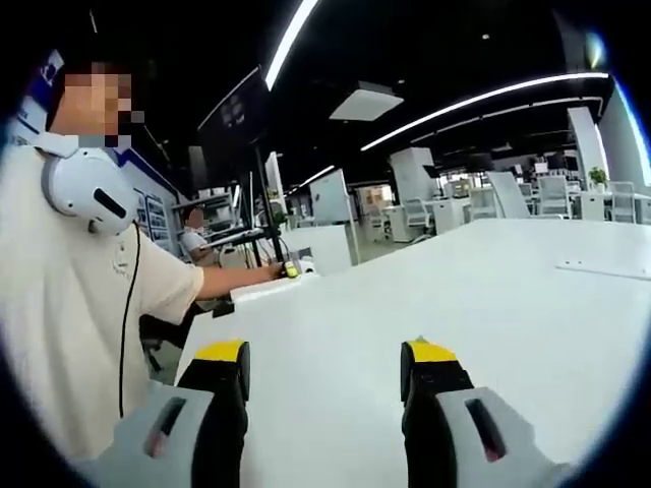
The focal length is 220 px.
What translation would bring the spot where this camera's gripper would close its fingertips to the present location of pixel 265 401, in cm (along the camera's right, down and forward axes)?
(-6.6, 8.7, 2.7)

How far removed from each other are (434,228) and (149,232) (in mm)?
4767

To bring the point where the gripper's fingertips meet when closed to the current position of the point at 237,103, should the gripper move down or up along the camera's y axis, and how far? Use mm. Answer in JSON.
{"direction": "up", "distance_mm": 709}

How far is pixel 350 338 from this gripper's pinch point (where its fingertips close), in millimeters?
128

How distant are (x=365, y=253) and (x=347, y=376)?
3.953 m

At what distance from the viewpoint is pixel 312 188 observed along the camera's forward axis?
2.999m

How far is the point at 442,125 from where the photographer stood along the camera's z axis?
13.776 feet

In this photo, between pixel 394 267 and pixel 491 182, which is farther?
pixel 491 182

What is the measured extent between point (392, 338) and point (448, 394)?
0.169 meters

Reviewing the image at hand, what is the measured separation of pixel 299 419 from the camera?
0.131 metres

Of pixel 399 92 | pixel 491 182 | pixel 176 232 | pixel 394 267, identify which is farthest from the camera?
pixel 176 232

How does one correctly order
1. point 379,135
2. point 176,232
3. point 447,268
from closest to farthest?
point 447,268, point 176,232, point 379,135

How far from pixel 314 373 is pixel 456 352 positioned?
0.470 ft

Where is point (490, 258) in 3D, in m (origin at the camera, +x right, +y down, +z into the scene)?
(0.359, 0.026, 0.362)

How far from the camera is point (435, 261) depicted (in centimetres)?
43.9

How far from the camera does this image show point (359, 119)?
3301mm

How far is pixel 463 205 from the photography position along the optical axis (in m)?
3.109

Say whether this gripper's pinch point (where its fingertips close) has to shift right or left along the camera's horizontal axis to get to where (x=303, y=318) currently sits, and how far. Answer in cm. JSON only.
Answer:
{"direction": "left", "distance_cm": 4.4}

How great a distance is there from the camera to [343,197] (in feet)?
7.666

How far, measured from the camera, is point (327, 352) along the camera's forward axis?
22.2 centimetres

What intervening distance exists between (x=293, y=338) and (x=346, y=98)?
3.225 meters

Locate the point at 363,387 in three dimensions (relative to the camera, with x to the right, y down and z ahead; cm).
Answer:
(3.4, 12.4, 15.7)

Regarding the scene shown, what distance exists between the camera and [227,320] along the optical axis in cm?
34.5

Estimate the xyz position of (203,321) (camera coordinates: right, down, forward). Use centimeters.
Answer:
(-23.3, 14.4, 34.8)

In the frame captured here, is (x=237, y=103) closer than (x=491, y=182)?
Yes

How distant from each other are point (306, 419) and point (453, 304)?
9.23 inches
